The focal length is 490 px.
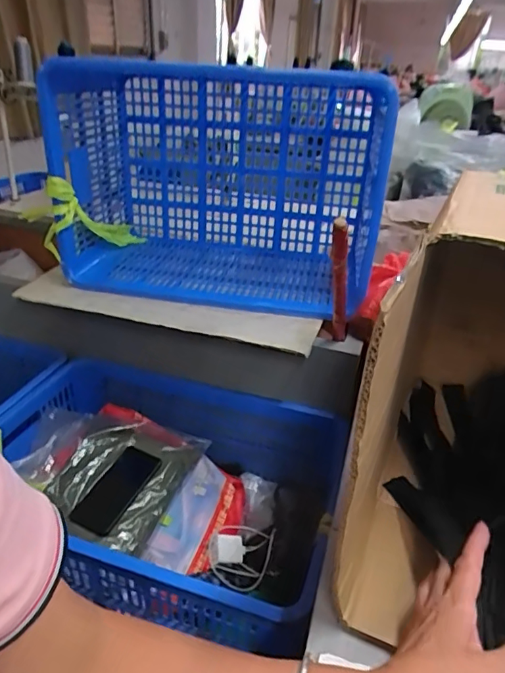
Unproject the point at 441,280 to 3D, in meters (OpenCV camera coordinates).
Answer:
(0.258, -0.076, 0.675)

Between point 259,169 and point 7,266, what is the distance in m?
0.759

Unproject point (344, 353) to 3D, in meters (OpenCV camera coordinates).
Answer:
(0.160, 0.029, 0.861)

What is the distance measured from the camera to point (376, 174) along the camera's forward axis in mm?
896

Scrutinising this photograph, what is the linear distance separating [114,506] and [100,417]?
42.9 centimetres

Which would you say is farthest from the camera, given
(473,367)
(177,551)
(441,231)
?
(177,551)

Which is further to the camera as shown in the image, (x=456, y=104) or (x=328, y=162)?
(x=456, y=104)

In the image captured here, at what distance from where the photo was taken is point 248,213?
116.4 centimetres

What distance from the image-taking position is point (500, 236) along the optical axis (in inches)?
15.75

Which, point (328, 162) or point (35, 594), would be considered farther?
point (328, 162)

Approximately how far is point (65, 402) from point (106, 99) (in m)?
0.639

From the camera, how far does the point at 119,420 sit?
3.336ft

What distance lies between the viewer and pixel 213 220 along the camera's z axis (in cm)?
119.1

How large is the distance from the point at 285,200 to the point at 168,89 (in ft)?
1.145

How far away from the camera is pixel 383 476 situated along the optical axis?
585 millimetres

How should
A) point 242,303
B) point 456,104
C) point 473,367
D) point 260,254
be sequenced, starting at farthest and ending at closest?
point 456,104, point 260,254, point 242,303, point 473,367

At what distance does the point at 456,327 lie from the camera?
0.710 meters

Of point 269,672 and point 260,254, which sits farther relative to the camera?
point 260,254

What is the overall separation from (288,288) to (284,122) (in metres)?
0.365

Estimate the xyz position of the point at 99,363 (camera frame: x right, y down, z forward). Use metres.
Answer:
(-0.324, 0.057, 1.049)

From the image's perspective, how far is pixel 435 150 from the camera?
177.9cm

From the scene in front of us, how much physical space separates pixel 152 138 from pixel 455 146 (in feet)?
3.636

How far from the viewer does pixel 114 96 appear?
3.491 ft
